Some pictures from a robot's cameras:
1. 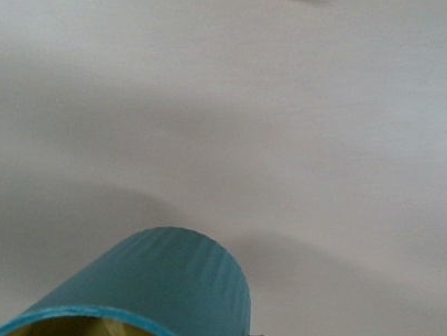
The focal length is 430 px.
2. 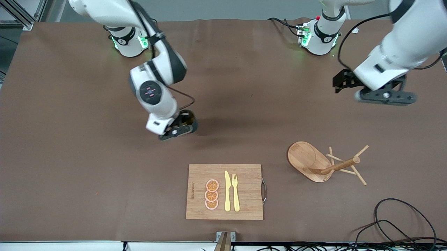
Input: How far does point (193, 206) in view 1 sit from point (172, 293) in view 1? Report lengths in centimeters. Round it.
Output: 15cm
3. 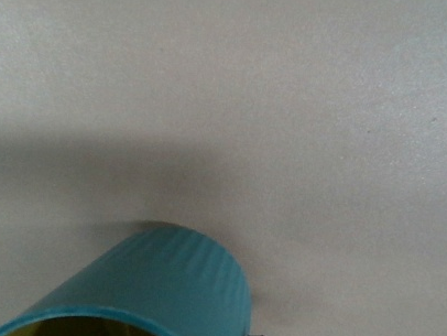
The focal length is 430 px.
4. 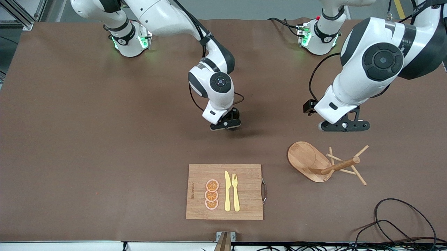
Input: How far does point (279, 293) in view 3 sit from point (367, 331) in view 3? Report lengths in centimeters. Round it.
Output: 5cm
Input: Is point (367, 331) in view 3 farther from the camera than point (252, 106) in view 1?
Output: No
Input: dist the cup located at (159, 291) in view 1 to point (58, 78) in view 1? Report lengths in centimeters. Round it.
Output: 19cm
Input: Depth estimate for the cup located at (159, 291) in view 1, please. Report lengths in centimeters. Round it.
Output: 13cm
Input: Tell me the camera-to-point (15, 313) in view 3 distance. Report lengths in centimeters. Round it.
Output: 23cm
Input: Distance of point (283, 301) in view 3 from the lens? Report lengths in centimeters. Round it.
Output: 22cm
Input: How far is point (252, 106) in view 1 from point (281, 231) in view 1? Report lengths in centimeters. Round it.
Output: 8cm
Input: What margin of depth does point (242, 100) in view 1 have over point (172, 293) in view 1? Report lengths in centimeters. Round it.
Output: 13cm
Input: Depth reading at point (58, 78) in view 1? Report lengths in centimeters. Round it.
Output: 28cm
